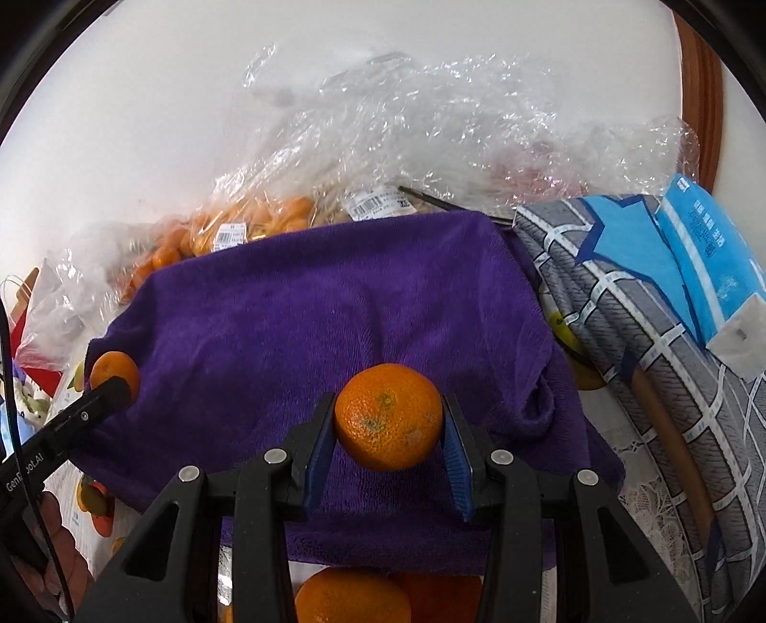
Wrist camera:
Operator: Assess: is the oblong orange fruit near (389, 416) too wide for a finger spread of 6 centimeters? (yes/no)
Robot: No
Operator: left or right: which way should the purple towel near (238, 338) move to be centred horizontally in the shot?
Robot: Right
Operator: Can you tell me if the oblong orange fruit near (389, 416) is right or left of the purple towel near (238, 338) in this shot?
Robot: Right
Operator: Versus the oblong orange fruit near (389, 416), is the purple towel near (238, 338) closer or farther in camera depth?
Robot: Farther
